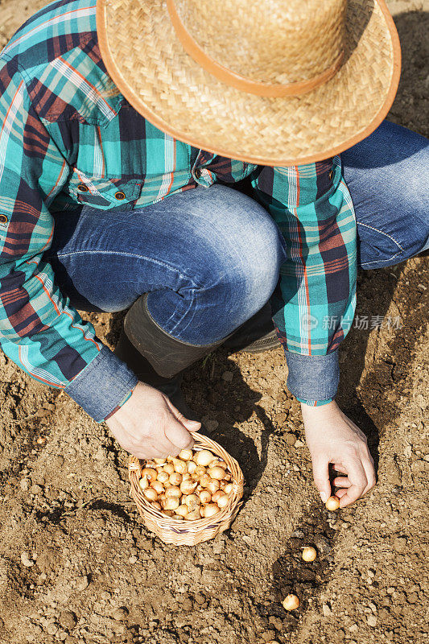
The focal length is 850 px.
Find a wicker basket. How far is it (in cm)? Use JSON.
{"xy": [189, 526], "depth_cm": 134.3}
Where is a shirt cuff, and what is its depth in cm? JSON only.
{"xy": [102, 385], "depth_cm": 125.2}
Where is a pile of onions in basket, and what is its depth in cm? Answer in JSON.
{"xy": [187, 485], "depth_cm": 142.0}
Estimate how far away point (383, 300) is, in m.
1.728
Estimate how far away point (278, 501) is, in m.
1.505
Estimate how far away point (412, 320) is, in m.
1.703
